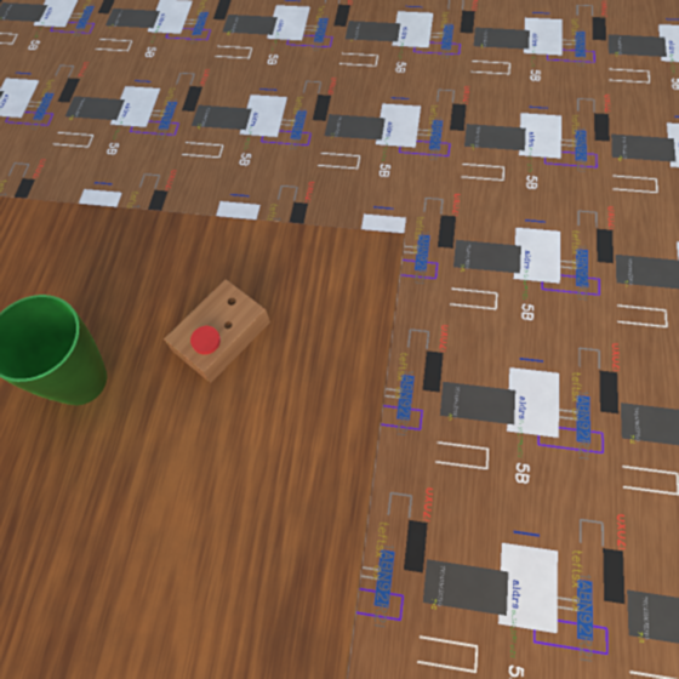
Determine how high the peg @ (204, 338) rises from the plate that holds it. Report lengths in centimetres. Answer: 0.6
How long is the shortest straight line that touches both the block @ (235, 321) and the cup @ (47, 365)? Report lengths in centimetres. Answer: 6.2
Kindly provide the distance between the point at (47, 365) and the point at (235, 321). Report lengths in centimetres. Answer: 19.4
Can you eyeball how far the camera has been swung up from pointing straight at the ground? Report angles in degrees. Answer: 26
